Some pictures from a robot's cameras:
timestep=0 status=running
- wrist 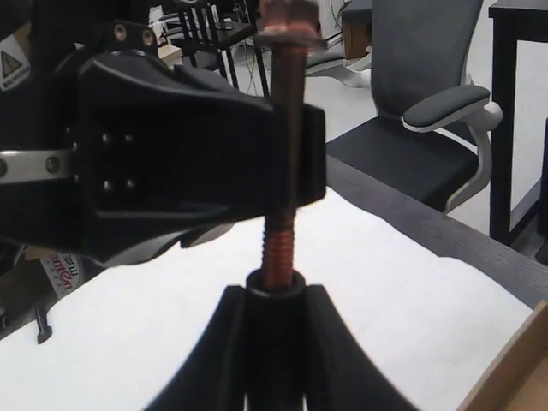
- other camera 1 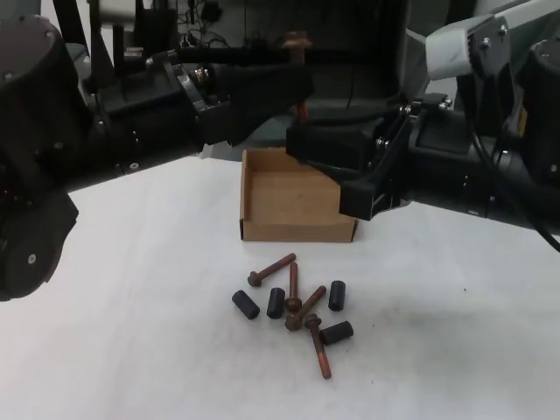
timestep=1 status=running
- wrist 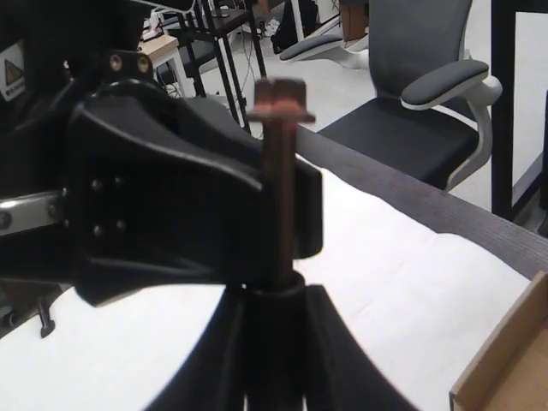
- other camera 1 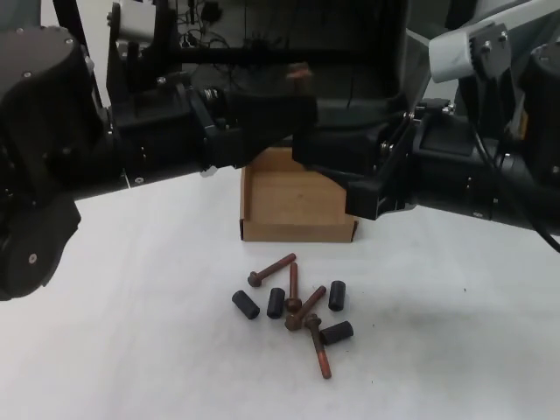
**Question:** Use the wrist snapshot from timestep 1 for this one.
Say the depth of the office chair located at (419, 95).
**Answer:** 814 millimetres

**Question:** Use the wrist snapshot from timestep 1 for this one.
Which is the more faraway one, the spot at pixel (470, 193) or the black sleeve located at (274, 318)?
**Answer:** the spot at pixel (470, 193)

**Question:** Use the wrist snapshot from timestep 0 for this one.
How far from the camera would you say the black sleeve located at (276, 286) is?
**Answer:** 108 millimetres

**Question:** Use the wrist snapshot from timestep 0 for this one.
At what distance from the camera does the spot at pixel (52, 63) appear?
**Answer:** 160 millimetres

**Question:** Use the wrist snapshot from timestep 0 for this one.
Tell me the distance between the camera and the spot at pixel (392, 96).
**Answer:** 1294 millimetres

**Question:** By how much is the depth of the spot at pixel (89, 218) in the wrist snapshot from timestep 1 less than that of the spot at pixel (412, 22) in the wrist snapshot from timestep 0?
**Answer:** 1021 millimetres

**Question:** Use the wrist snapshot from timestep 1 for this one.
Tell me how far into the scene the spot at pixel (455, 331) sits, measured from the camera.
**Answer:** 378 millimetres

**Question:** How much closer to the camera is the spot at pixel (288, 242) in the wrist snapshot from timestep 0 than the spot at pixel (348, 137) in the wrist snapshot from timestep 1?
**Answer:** 1095 millimetres

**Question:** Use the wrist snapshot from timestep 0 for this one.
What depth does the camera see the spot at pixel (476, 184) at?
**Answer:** 1063 millimetres

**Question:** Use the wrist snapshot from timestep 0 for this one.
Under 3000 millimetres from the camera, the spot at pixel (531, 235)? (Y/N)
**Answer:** Y

